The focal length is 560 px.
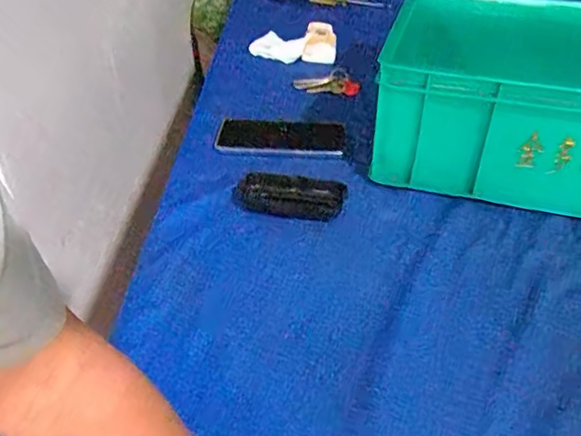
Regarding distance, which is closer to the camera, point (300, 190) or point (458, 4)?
point (300, 190)

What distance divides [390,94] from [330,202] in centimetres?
12.8

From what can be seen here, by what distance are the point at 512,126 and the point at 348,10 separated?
2.183 feet

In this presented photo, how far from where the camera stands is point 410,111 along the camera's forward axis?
58.7 centimetres

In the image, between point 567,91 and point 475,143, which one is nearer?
point 567,91

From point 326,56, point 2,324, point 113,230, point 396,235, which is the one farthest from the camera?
point 113,230

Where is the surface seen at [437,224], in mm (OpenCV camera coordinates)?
(156, 7, 592)

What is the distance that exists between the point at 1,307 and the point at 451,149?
466 millimetres

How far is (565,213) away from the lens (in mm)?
599

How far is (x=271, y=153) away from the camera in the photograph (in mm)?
690

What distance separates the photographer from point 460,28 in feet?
2.820

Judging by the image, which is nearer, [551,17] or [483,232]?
[483,232]

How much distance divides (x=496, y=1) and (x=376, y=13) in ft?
1.238

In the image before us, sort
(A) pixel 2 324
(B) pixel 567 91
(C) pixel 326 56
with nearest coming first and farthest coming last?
(A) pixel 2 324, (B) pixel 567 91, (C) pixel 326 56

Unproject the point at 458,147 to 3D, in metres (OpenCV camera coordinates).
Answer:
(0.180, -0.075, 0.598)

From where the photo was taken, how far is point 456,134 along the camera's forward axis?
0.586m

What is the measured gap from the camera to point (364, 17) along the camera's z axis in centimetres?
113.3

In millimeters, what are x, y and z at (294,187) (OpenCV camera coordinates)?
(4, -34, 612)

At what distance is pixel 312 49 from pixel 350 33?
202 mm

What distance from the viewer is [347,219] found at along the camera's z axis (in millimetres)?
585

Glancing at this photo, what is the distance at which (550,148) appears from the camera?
1.825 ft

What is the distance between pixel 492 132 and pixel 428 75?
0.092 m

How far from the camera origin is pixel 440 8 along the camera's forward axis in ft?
2.752
